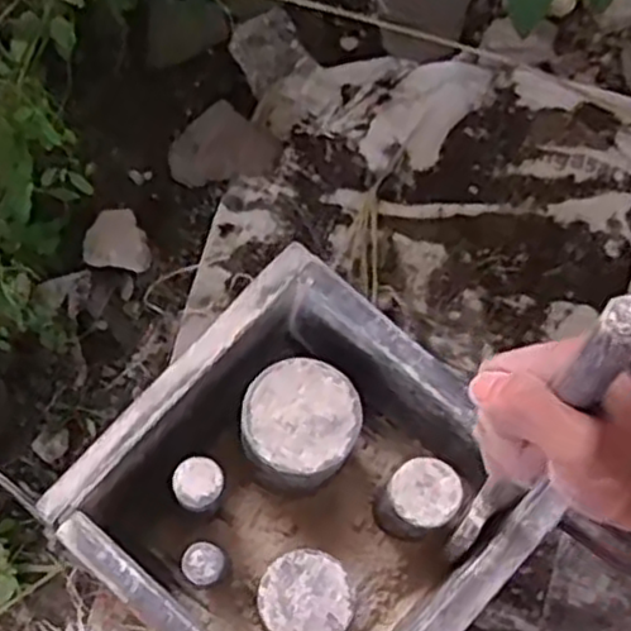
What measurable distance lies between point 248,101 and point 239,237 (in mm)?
118

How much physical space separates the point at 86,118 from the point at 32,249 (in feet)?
0.467

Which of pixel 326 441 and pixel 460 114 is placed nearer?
pixel 326 441

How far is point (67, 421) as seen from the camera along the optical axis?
63.1 centimetres

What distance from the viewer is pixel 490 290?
71.3 cm

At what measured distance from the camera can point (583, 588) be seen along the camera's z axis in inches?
24.91

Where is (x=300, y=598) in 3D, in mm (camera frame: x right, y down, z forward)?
(-9, 170, 485)

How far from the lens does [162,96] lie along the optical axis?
2.371ft

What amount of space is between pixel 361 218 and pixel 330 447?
10.10 inches

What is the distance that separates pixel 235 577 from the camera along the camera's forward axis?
21.95 inches

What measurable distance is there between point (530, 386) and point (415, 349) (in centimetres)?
17.2

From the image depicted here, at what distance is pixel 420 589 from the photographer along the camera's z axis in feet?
1.863

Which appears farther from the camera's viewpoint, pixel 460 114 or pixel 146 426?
pixel 460 114

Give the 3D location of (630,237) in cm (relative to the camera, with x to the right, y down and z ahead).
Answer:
(25.3, -5.8, 73.5)

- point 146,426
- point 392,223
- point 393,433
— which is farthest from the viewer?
point 392,223

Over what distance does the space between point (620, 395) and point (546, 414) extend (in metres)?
0.033

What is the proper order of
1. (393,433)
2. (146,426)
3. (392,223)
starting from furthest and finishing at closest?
1. (392,223)
2. (393,433)
3. (146,426)

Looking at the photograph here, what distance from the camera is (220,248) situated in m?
0.693

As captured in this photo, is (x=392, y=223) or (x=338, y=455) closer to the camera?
(x=338, y=455)

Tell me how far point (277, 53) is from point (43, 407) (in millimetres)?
347

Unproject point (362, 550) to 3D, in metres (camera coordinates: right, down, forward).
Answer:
(0.032, 0.163, 0.565)

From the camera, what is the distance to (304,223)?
2.336ft

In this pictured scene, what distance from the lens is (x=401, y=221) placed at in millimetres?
722
